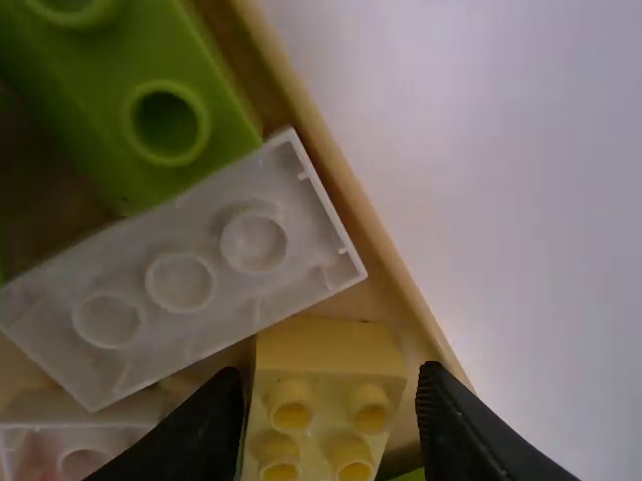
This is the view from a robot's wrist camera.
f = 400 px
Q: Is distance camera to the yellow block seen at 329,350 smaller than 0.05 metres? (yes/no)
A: no
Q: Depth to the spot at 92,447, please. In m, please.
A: 0.087 metres
